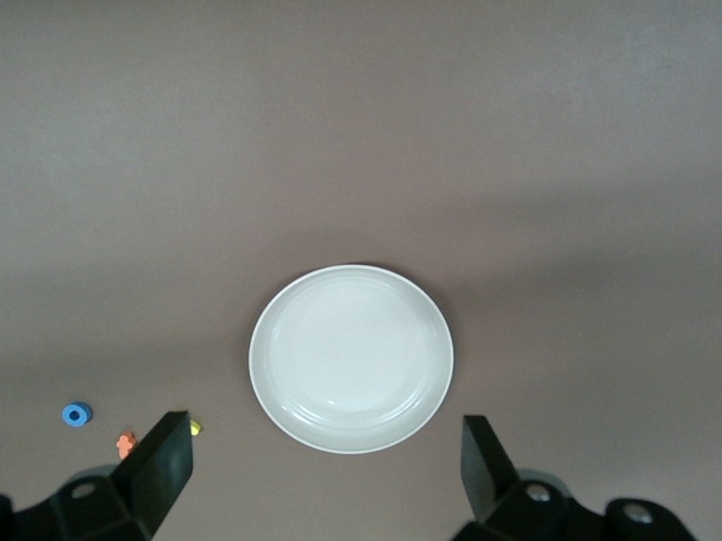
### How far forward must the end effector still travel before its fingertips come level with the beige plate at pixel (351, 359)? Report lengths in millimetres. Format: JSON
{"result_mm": 297}

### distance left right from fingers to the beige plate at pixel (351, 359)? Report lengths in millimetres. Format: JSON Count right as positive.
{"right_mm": 4}

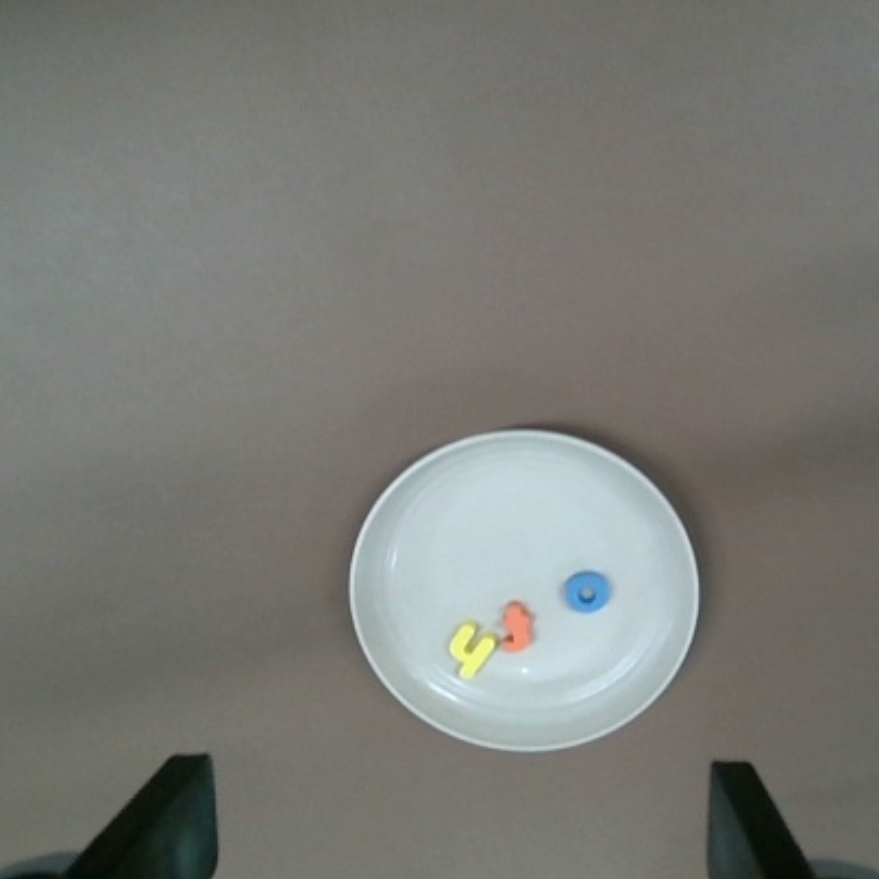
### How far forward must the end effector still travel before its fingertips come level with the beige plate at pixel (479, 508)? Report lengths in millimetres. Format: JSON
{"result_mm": 325}

